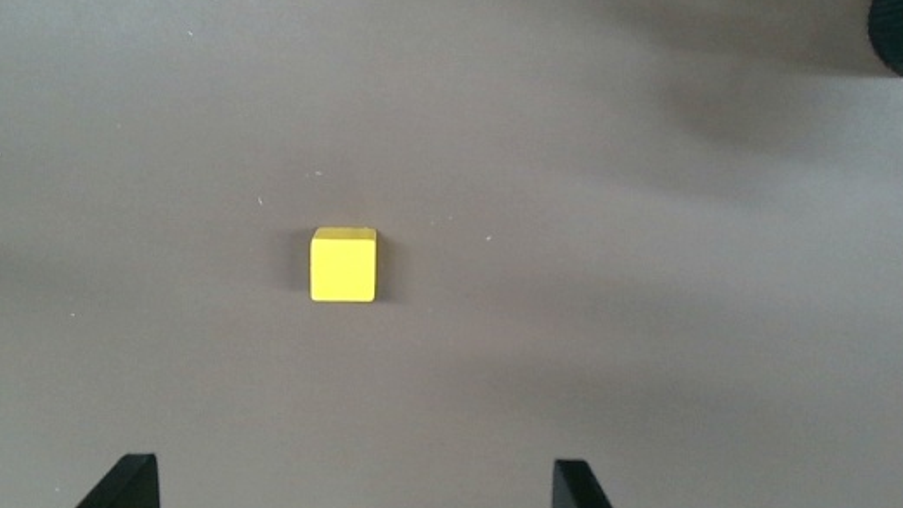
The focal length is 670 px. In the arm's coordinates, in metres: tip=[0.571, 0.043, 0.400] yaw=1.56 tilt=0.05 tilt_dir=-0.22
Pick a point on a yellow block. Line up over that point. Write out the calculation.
Yellow block: at (342, 267)
Spot straight below the gripper: (393, 223)
Offset right in the picture ≈ -0.039 m
Offset up in the picture ≈ -0.026 m
Picture right, in the arm's axes = (cos(yaw), sin(yaw)) = (cos(1.56), sin(1.56)) = (0.011, 1.000)
Picture up, in the arm's axes = (-sin(yaw), cos(yaw)) = (-1.000, 0.011)
Move = offset right × picture right + offset up × picture up = -0.039 × (0.011, 1.000) + (-0.026) × (-1.000, 0.011) = (0.026, -0.039) m
Goal = tip + move = (0.571, 0.043) + (0.026, -0.039) = (0.597, 0.004) m
Length of the move = √(0.026² + (-0.039)²) = 0.047 m
Lined up to begin with (within 0.02 m)? 0.047 ≥ 0.02, so no
